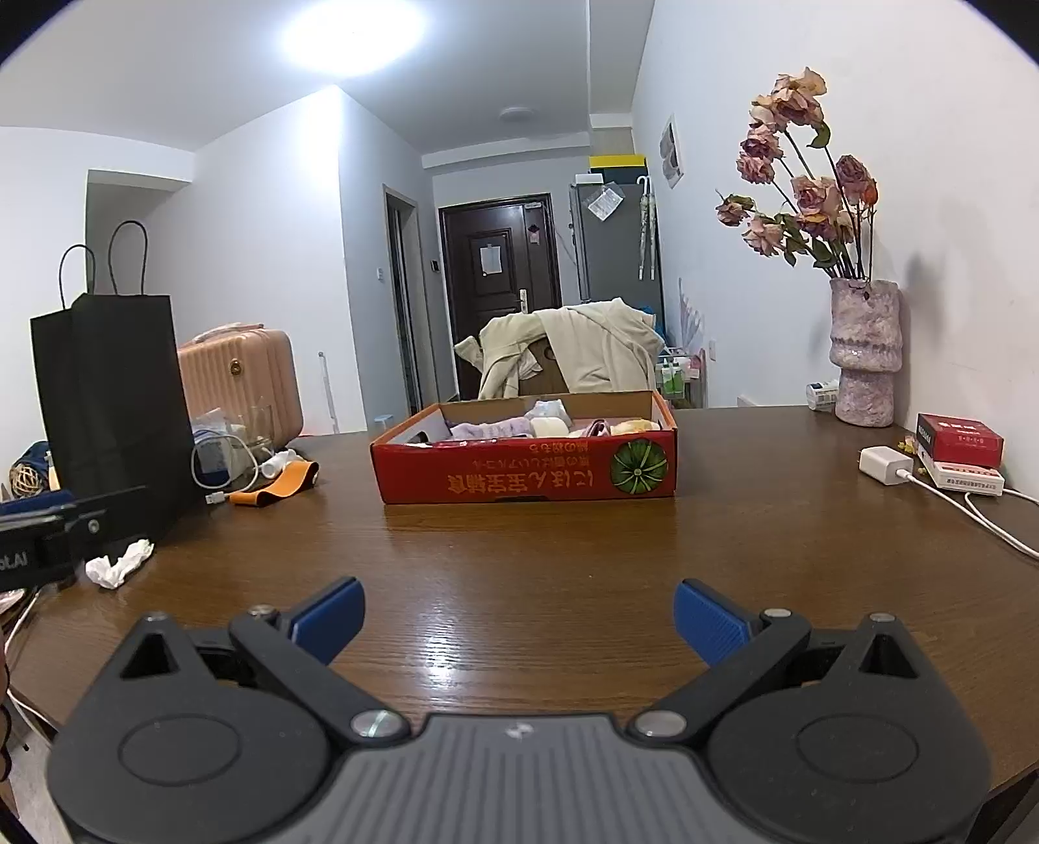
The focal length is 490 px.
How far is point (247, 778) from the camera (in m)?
0.040
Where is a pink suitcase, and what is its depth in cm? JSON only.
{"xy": [239, 367], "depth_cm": 71.7}
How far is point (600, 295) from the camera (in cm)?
303.3
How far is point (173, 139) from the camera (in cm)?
214.9
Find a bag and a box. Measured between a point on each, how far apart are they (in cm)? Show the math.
Bag: pixel (110, 388), depth ≈ 41.5 cm
Box: pixel (633, 464), depth ≈ 48.1 cm
Offset in the image plane ≈ 61.2 cm
Depth offset = 48.1 − 41.5 = 6.6 cm
Total distance = √(offset in the image plane² + depth offset²) = √(61.2² + 6.6²) = 61.6 cm
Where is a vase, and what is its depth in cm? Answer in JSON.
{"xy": [867, 329], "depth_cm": 57.8}
